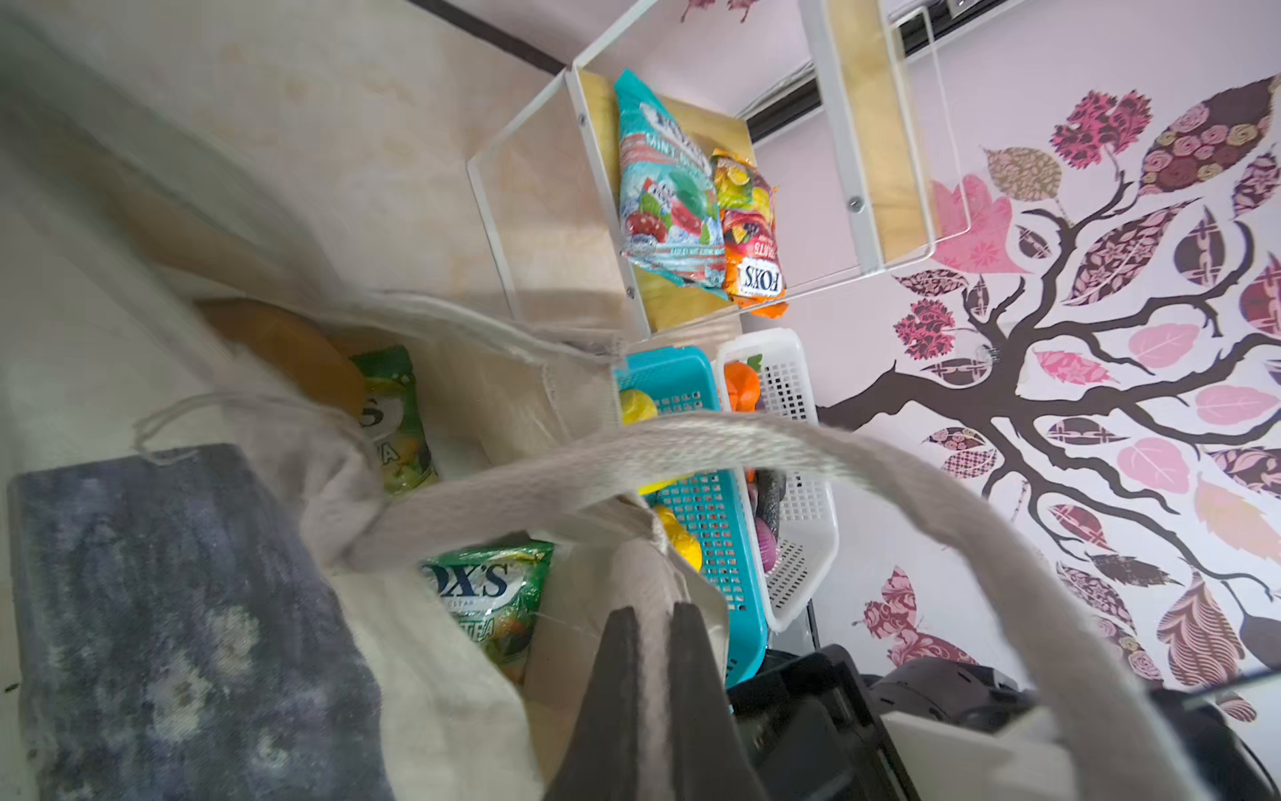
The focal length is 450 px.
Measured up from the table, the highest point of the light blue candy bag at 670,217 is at 20 centimeters.
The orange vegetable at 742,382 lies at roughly 65 centimeters from the camera.
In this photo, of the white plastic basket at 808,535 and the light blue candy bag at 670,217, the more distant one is the white plastic basket.
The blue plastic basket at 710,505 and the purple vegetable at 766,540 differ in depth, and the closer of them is the blue plastic basket.
